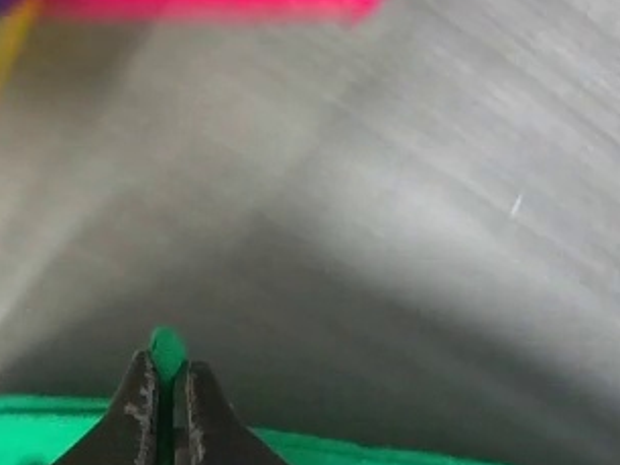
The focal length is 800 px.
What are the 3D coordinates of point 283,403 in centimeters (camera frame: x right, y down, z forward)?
(-0.7, 4.6, 21.6)

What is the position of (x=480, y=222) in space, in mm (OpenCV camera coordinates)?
(40, -2, 200)

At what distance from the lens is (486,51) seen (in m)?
0.18

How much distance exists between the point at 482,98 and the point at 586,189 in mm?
35

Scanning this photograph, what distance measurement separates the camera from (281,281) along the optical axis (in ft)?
0.66

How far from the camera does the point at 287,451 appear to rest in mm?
218

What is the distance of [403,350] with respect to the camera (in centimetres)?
21.3

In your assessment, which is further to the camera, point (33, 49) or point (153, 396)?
point (33, 49)

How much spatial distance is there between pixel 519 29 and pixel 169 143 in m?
0.08

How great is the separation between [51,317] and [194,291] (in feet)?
0.12

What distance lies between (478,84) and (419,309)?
58mm

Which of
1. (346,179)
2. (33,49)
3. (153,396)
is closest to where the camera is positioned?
(153,396)

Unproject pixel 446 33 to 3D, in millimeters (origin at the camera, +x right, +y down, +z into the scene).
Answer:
(29, -43, 181)

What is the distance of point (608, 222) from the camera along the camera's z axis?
204mm

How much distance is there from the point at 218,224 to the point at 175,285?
0.02 m

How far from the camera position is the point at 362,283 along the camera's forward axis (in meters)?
0.20

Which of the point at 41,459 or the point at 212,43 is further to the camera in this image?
the point at 41,459

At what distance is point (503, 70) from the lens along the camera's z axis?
0.19 m

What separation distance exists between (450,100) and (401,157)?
1.6 centimetres

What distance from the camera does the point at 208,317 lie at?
203mm

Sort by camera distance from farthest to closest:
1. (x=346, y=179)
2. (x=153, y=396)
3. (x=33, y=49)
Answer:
(x=346, y=179) > (x=33, y=49) > (x=153, y=396)

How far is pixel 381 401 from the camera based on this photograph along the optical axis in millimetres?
219

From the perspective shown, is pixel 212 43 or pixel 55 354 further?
pixel 55 354
